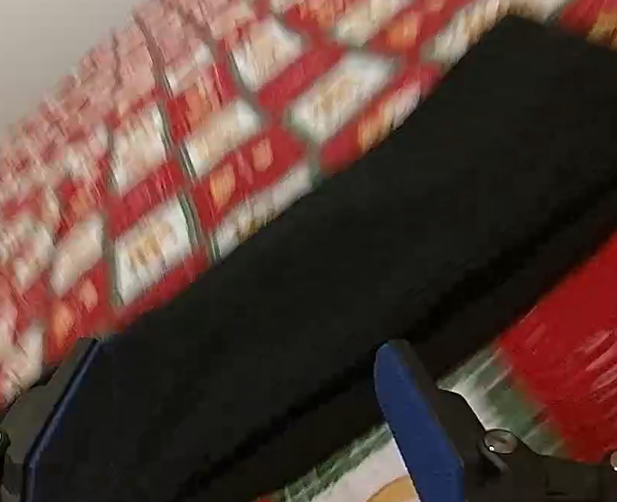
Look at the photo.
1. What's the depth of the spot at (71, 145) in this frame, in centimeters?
70.4
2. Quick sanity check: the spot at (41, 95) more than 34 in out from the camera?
Yes
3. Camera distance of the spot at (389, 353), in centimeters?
10.5
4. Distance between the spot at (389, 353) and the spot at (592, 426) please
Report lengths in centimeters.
5.9
